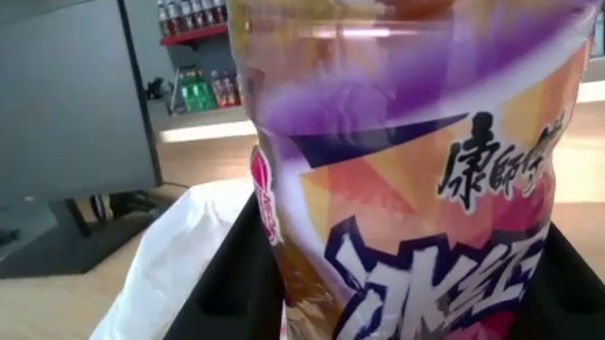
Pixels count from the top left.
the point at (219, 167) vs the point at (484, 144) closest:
the point at (484, 144)
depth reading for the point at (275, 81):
67 millimetres
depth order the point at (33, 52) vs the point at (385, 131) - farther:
the point at (33, 52)
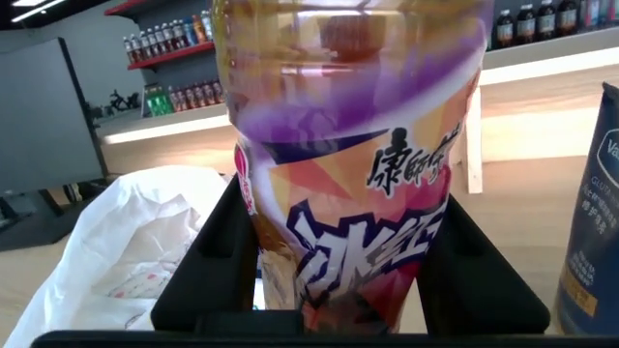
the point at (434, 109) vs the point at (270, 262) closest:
the point at (434, 109)
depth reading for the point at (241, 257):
79 millimetres
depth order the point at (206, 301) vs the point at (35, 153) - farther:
the point at (35, 153)
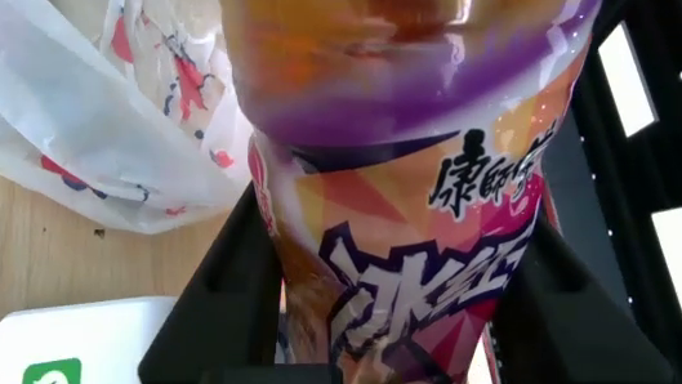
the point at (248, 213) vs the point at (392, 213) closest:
the point at (392, 213)
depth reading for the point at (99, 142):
164 millimetres
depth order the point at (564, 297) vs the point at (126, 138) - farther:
the point at (126, 138)
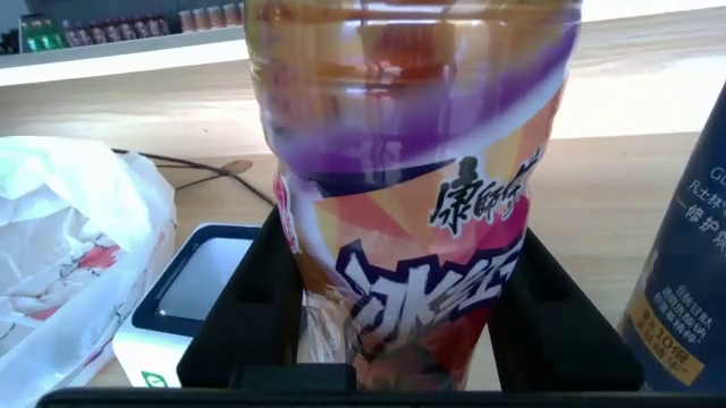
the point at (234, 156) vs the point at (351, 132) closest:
the point at (351, 132)
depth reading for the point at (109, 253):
391 millimetres
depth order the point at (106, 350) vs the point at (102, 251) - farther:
the point at (102, 251)
